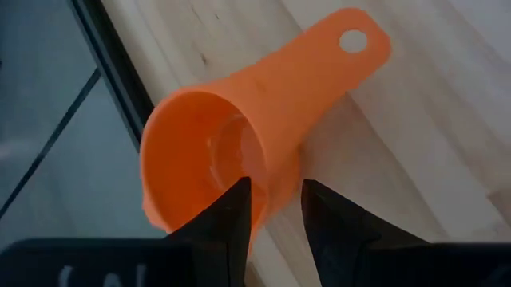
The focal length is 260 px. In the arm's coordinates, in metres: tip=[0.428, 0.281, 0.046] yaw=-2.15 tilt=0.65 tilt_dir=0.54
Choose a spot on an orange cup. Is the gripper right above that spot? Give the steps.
Orange cup: at (239, 143)
Spot straight below the gripper: (323, 172)
Error right in the image ≈ -0.050 m
Error up in the image ≈ 0.016 m
Image right, in the arm's axes = (cos(yaw), sin(yaw)) = (cos(-2.15), sin(-2.15)) = (-0.547, -0.837)
Image up, in the arm's axes = (-sin(yaw), cos(yaw)) = (0.837, -0.547)
Move = error right × image right + error up × image up = -0.050 × (-0.547, -0.837) + 0.016 × (0.837, -0.547) = (0.041, 0.033) m
New position = tip + move = (0.428, 0.281) + (0.041, 0.033) = (0.469, 0.314) m
Distance to move = √(0.041² + 0.033²) = 0.053 m
Lined up (within 0.02 m)? 0.053 ≥ 0.02, so no
